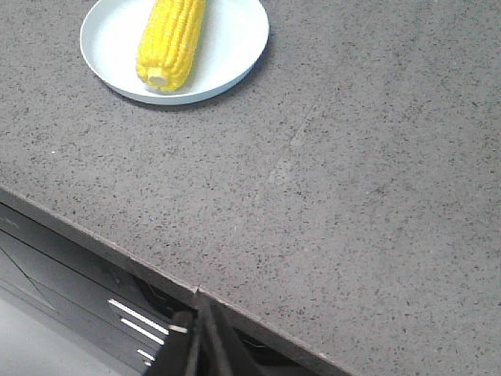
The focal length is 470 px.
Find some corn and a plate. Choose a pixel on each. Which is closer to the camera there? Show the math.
Corn: pixel (168, 45), depth ≈ 41.3 cm
Plate: pixel (236, 26), depth ≈ 48.3 cm
Depths: 41.3 < 48.3
Answer: corn
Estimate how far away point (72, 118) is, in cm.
43.8
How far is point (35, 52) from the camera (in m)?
0.488
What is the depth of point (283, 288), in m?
0.342
